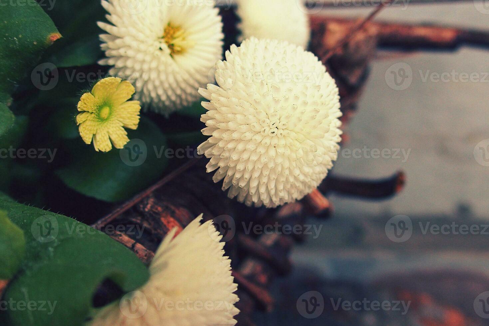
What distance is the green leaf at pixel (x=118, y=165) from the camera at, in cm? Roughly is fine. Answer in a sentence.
From the lens, the green leaf at pixel (x=118, y=165) is about 13 centimeters away.

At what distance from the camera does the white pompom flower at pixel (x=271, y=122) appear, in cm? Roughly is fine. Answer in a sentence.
The white pompom flower at pixel (x=271, y=122) is at a depth of 11 centimeters.

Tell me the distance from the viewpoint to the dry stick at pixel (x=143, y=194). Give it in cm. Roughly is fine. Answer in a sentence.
The z-distance from the camera to the dry stick at pixel (x=143, y=194) is 12 centimeters.

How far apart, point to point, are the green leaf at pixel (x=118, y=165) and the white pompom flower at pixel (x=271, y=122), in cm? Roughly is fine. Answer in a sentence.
The estimated distance from the white pompom flower at pixel (x=271, y=122) to the green leaf at pixel (x=118, y=165) is 4 centimeters.

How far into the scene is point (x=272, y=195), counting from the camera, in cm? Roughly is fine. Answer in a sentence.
In camera coordinates, point (x=272, y=195) has a depth of 12 centimeters.

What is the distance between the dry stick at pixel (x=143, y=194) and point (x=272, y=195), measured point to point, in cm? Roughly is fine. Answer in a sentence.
The Euclidean distance from the dry stick at pixel (x=143, y=194) to point (x=272, y=195) measures 3 centimeters.

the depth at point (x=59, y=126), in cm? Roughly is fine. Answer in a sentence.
Point (x=59, y=126) has a depth from the camera of 13 centimeters.

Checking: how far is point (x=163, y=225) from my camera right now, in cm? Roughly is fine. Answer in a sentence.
From the viewpoint of this photo, point (x=163, y=225) is 12 centimeters away.

